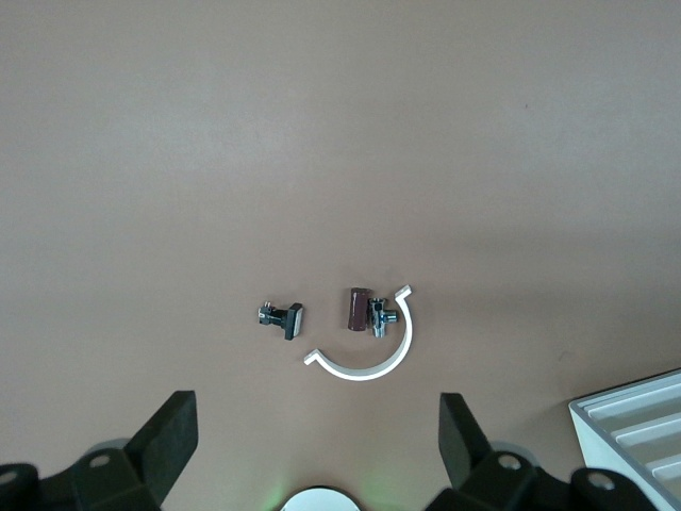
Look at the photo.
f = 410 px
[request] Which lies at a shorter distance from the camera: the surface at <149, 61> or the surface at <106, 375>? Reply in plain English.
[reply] In the depth comparison of the surface at <149, 61> and the surface at <106, 375>, the closer one is the surface at <149, 61>.
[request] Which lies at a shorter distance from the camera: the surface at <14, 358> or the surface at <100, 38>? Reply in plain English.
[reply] In the depth comparison of the surface at <14, 358> and the surface at <100, 38>, the closer one is the surface at <100, 38>.
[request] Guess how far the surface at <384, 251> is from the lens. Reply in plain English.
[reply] The camera sees the surface at <384, 251> at a depth of 62 cm.
